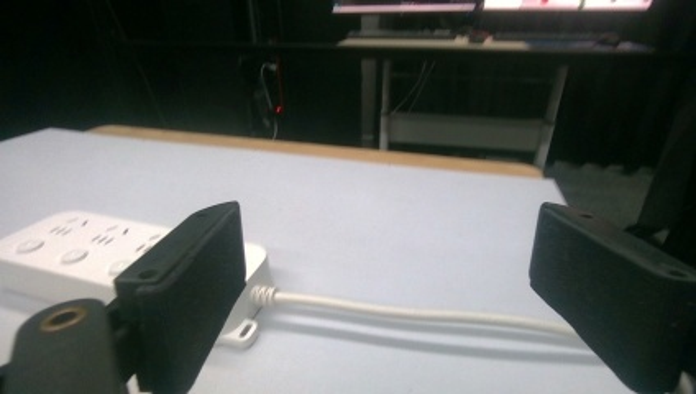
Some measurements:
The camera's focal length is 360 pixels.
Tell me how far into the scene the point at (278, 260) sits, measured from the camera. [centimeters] 29.6cm.
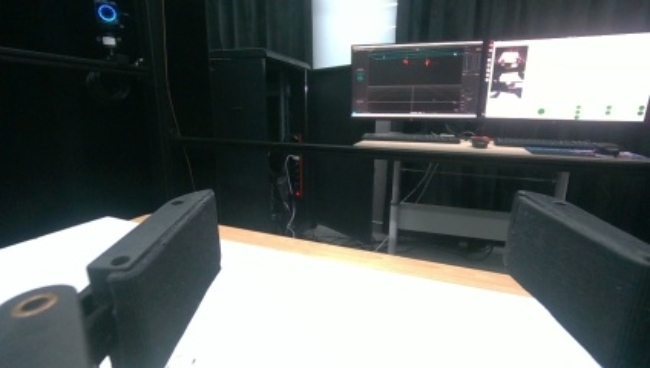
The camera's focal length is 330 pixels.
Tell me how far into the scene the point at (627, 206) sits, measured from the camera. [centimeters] 184.5cm.
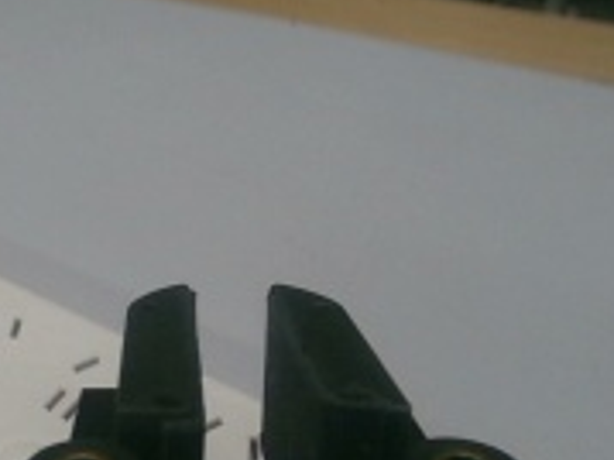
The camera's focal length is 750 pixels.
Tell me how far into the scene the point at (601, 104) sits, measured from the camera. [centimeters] 37.3cm.
